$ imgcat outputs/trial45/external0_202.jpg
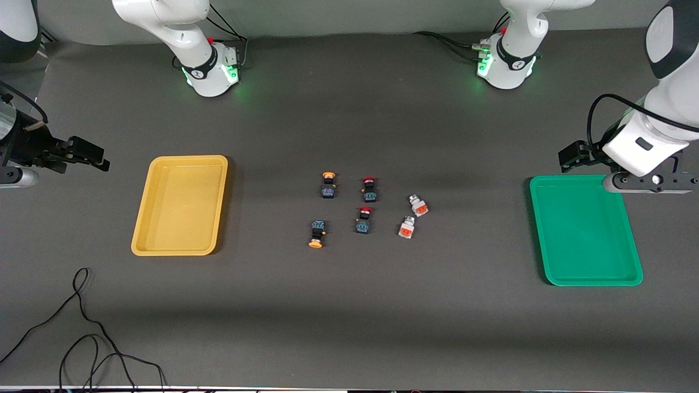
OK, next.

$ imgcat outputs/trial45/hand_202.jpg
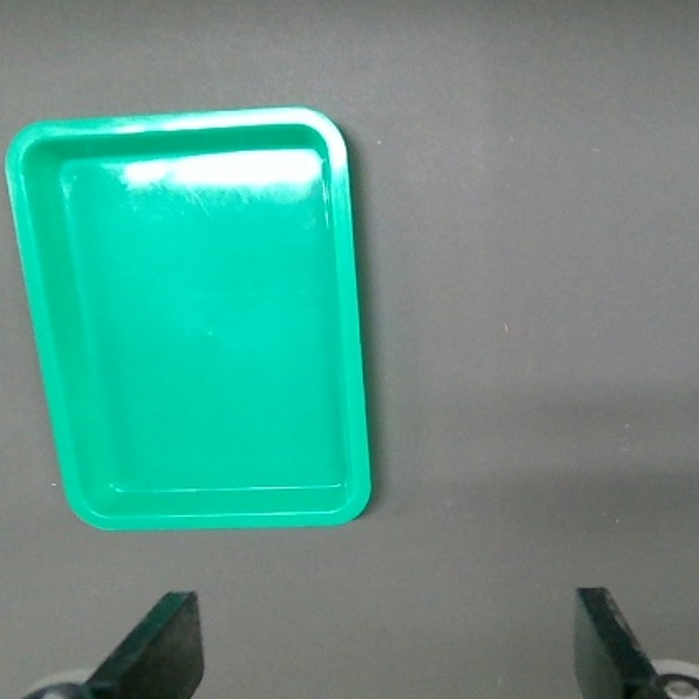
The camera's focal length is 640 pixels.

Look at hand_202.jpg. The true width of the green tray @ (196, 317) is 264 mm.
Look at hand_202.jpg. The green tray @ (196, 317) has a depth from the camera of 534 mm.
